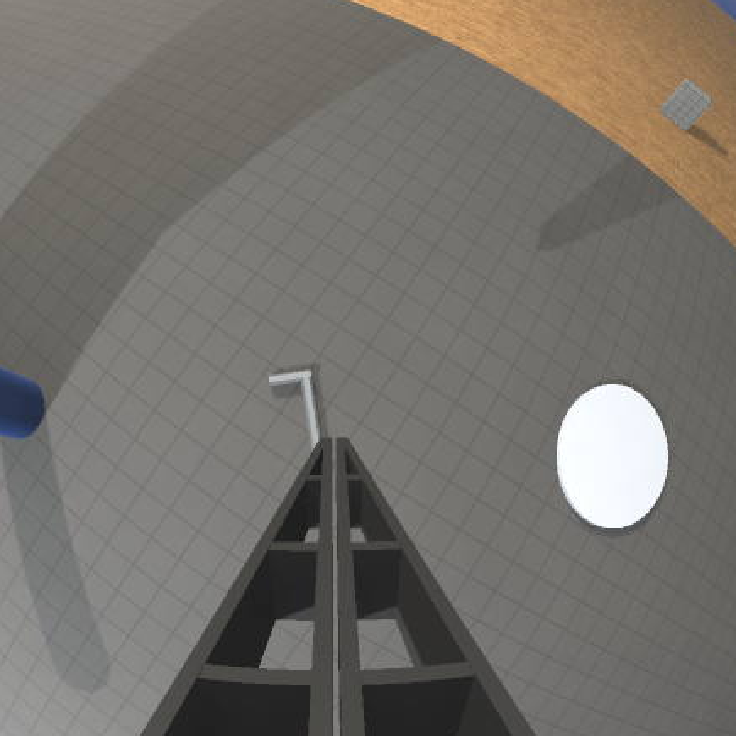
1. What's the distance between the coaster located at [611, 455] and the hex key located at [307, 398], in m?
roughly 0.18 m
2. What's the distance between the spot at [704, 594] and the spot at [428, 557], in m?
roughly 0.22 m
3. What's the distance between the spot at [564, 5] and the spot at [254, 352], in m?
roughly 2.44 m
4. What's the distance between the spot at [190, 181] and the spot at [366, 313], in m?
roughly 0.14 m
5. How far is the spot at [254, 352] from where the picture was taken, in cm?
roughly 24 cm
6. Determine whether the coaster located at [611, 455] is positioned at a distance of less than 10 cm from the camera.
no
